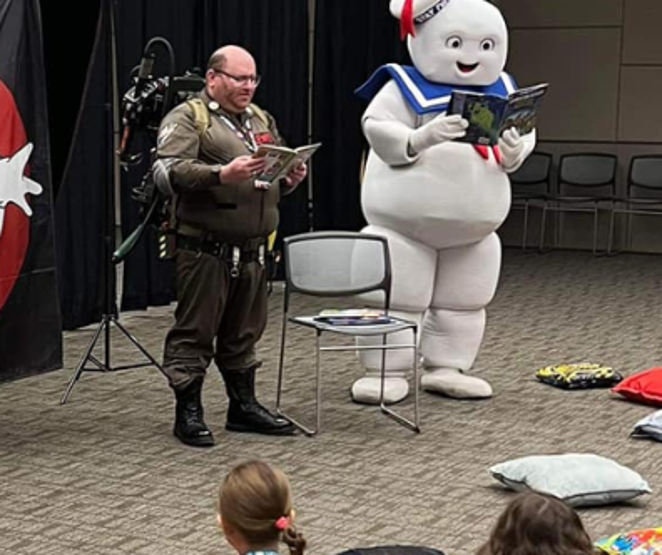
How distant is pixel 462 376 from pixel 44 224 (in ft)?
6.86

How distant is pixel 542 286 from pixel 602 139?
9.37ft

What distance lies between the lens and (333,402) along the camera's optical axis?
22.0 feet

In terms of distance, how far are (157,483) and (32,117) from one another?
1.53 meters

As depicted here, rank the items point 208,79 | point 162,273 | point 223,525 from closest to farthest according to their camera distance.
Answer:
point 223,525, point 208,79, point 162,273

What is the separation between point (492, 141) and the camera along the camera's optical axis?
21.8 feet

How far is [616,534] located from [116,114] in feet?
12.7

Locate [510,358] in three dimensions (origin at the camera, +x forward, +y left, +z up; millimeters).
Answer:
(7932, -924, -421)

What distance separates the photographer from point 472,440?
6.02 m

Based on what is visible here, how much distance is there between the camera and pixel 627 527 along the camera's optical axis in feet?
15.9

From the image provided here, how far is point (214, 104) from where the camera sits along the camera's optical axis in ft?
18.8

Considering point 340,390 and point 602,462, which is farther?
point 340,390

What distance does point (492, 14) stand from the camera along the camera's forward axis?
6.75m

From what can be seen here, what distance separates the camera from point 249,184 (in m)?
5.69

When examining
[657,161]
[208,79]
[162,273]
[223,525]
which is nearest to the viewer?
[223,525]

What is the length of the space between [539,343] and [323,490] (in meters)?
3.44

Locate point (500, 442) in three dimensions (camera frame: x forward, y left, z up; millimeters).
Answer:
(5992, -663, -646)

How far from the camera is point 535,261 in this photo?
1258cm

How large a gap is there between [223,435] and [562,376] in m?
1.91

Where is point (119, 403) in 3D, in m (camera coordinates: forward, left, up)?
(6.53, 0.92, -0.55)

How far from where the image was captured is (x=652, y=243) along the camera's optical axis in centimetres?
1325

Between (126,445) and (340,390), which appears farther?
(340,390)

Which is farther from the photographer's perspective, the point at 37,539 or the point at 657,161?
the point at 657,161
